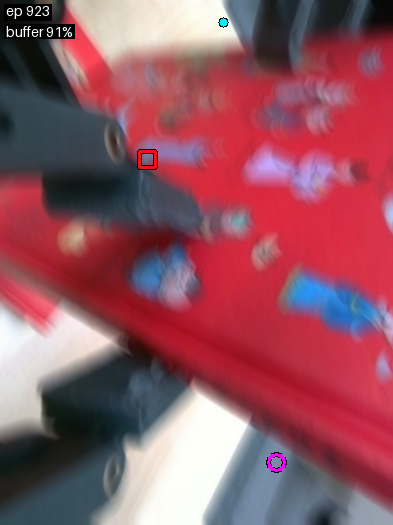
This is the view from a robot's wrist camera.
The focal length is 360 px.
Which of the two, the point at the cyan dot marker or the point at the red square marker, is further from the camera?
the point at the cyan dot marker
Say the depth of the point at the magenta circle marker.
56 in
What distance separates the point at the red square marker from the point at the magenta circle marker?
62 in
